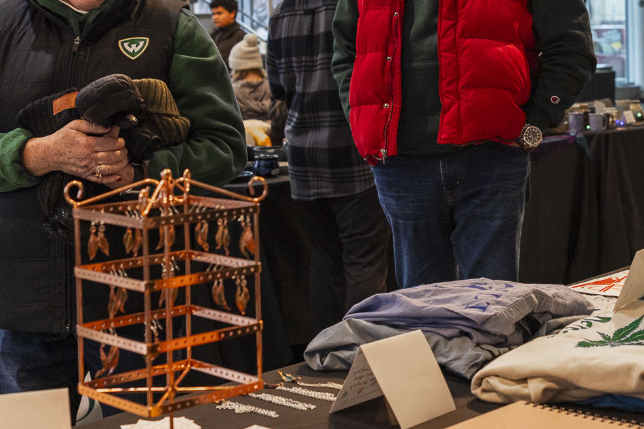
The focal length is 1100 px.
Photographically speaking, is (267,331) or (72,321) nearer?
(72,321)

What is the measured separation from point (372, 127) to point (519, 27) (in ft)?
1.26

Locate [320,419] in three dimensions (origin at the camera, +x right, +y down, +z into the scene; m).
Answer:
(0.00, 0.23, 1.24)

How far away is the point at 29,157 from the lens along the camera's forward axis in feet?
5.10

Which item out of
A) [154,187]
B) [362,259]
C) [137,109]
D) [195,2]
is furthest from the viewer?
[195,2]

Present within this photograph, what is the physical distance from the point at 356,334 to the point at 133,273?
33 centimetres

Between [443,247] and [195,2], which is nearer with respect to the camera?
[443,247]

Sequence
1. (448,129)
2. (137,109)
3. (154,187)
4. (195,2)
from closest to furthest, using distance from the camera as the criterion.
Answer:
1. (154,187)
2. (137,109)
3. (448,129)
4. (195,2)

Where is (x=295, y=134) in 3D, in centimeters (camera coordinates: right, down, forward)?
(-8, -24, 329)

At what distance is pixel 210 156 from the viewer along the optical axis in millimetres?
1637

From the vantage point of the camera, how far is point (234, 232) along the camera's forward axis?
122 inches

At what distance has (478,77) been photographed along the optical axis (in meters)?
2.22

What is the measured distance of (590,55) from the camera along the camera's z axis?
2.36m

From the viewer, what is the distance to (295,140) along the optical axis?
327 centimetres

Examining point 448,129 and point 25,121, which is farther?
point 448,129

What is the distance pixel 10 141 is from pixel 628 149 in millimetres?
3892

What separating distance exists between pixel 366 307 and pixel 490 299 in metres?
0.17

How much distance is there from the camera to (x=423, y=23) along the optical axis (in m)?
2.30

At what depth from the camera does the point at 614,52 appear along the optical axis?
1686cm

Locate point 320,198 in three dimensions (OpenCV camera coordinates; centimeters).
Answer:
(0, -5, 332)

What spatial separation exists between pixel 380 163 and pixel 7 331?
947mm

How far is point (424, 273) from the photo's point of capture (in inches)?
91.9

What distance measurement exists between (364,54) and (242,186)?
3.08 feet
